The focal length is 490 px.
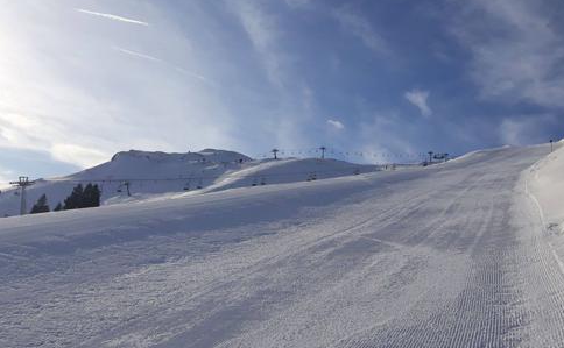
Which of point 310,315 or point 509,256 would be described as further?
point 509,256

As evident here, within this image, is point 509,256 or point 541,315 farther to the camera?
point 509,256

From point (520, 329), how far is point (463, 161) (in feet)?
204

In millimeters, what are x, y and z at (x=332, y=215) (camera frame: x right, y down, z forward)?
(1700, 1399, 16145)

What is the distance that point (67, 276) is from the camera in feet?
25.6

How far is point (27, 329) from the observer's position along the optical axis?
5.55m

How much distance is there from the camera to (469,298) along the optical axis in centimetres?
636

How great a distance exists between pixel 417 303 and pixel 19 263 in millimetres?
6354

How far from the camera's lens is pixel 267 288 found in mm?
7190

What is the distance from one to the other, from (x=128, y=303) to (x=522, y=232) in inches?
364

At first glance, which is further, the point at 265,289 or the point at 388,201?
the point at 388,201

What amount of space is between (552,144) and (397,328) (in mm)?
82855

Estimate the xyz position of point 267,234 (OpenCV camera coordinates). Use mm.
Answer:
(-355, 1524, 12284)

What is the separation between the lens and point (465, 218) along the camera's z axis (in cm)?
1441

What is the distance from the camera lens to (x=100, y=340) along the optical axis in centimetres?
522

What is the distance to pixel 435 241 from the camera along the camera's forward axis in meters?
10.9

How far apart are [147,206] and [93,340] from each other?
37.1 ft

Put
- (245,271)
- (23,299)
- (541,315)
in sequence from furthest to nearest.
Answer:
(245,271), (23,299), (541,315)

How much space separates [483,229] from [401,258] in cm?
422

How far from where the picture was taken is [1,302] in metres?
6.45

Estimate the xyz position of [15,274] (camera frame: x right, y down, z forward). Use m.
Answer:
(-4.06, 1.53, 7.67)

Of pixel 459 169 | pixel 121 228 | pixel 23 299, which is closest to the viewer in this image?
pixel 23 299

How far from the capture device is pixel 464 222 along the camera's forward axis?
44.2 feet
